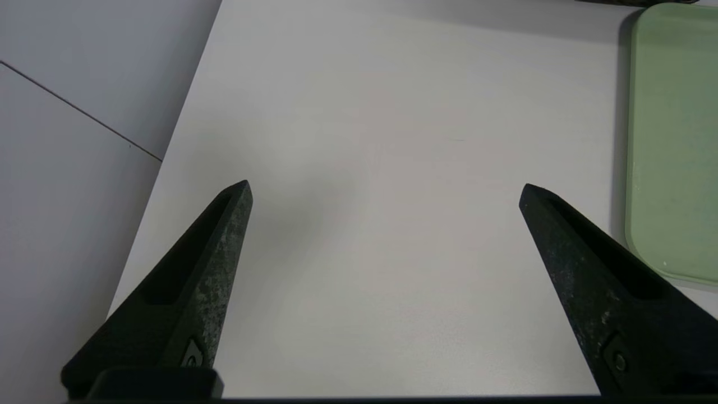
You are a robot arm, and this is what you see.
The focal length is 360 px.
distance from camera to the point at column 156, row 315: 2.8 in
straight-line distance the point at column 223, row 243 to the point at column 77, row 235: 11.7 in
depth at the point at column 113, row 86: 12.2 in
sensor-to-point at column 177, row 79 distance: 15.2 in
